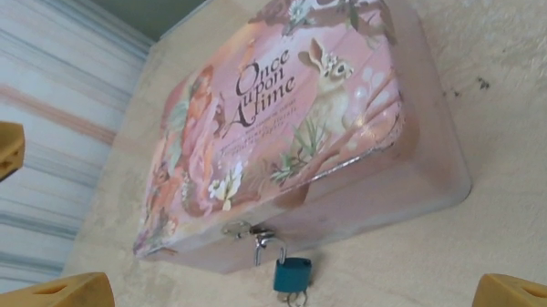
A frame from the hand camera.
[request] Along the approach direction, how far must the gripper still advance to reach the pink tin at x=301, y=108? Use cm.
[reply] 12.8 cm.
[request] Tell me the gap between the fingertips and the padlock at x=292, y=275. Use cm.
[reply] 15.9 cm.
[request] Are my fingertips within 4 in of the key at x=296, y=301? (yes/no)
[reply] No.
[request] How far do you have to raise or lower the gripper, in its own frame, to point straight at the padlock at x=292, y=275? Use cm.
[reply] 10.9 cm down.
